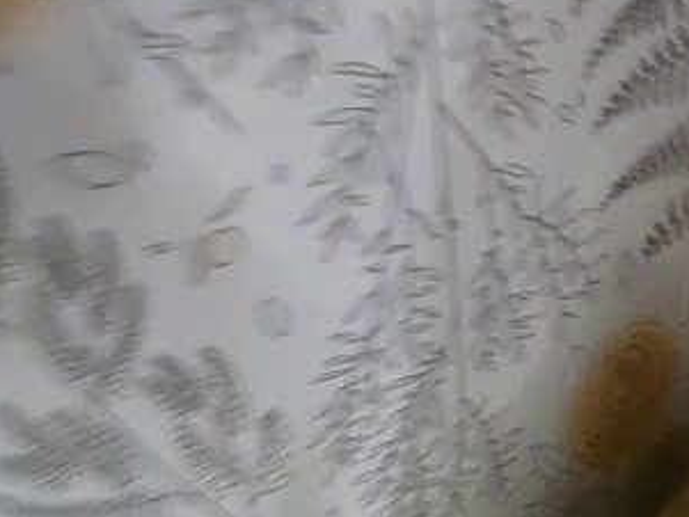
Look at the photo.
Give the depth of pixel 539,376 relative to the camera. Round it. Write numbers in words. Nineteen centimetres
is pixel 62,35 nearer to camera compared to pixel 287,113 Yep
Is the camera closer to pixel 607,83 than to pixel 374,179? Nope
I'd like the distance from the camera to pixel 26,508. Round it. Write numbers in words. Thirteen centimetres
